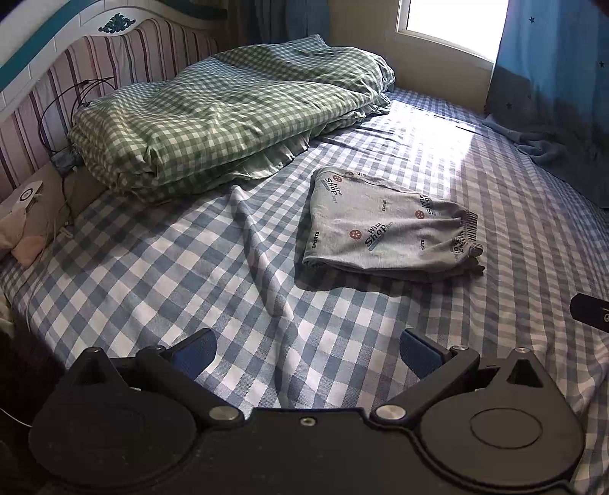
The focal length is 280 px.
Between the green checked duvet at pixel (228,114) and pixel (163,290), which is nearer the lens? Answer: Pretty sure it's pixel (163,290).
How much distance separates the camera from the blue-and-white checked sheet at pixel (160,274)? Answer: Close to 36.4 centimetres.
distance camera pixel (86,228) Answer: The camera is 42.1 centimetres from pixel (86,228).
The blue-and-white checked sheet at pixel (160,274) is how far from the green checked duvet at pixel (228,114)? Answer: Just about 34.2 centimetres.
Compared with pixel (131,83), is pixel (443,329) closer to the camera? Answer: yes
Let me know the depth of pixel (429,323). Answer: It's roughly 33.9 centimetres from the lens.
dist pixel (338,226) to pixel (86,228)? Answer: Just about 46.5 centimetres.
Pixel (351,376) or pixel (338,226): which one is nearer the camera? Answer: That's pixel (351,376).
